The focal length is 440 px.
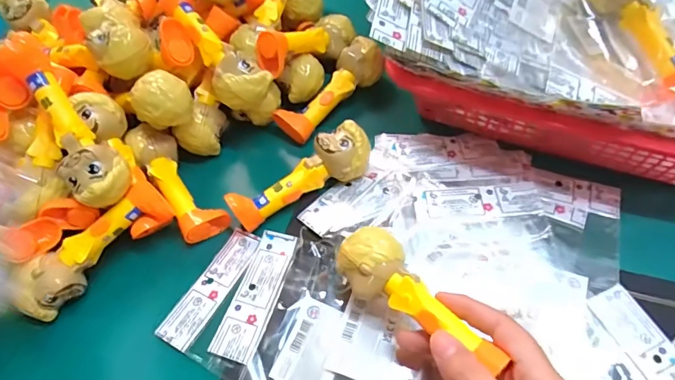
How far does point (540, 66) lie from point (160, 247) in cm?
33.4

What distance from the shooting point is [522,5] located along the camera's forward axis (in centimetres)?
36.2

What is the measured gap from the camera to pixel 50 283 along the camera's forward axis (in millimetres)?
320

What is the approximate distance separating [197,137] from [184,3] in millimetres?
113

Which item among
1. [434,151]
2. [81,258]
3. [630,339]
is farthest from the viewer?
[434,151]

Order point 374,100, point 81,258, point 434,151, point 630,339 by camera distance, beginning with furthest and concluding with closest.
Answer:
point 374,100 > point 434,151 > point 81,258 > point 630,339

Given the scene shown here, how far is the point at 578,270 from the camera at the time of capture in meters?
0.320

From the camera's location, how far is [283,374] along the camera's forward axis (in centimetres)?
29.9

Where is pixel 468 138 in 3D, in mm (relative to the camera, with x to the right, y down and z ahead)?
(115, -46, 392)

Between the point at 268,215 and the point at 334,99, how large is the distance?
0.129m

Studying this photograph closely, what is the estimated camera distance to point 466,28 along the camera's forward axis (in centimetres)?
33.5

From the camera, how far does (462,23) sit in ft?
1.101

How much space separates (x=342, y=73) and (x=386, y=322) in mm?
232

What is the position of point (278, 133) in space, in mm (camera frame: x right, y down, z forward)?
(-57, -55, 431)

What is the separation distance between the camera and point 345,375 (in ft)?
0.956

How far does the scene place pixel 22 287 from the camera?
0.315 meters

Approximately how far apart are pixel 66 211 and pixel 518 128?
1.179 feet

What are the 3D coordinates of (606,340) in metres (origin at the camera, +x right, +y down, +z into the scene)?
(0.178, 0.099, 0.292)

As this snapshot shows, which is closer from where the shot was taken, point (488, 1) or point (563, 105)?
point (563, 105)

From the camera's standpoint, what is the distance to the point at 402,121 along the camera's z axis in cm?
41.9

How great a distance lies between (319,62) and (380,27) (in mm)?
105

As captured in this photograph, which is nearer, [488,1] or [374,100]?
[488,1]
